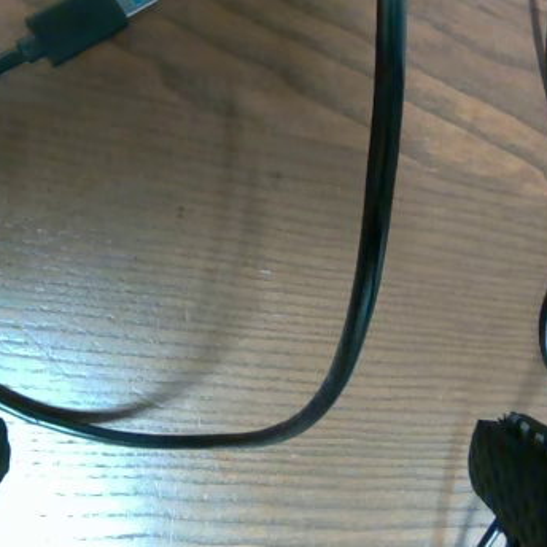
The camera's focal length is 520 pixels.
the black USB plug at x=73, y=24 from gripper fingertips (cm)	13.4
